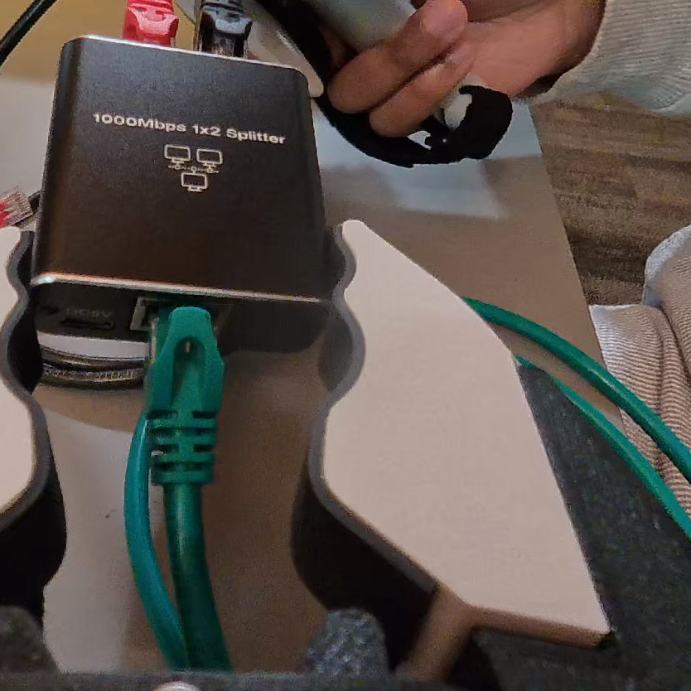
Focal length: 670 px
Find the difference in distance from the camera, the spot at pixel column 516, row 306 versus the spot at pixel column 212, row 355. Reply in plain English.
0.173 metres, approximately.
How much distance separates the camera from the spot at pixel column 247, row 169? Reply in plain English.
Its depth is about 0.120 metres.
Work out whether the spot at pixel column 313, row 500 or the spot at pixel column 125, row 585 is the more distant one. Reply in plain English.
My answer is the spot at pixel column 125, row 585.
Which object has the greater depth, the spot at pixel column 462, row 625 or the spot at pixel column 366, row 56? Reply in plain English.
The spot at pixel column 366, row 56 is the farther one.
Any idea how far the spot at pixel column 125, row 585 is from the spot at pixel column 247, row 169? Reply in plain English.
Best guess: 0.119 metres.
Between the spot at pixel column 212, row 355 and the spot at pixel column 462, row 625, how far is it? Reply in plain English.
0.054 metres or so.
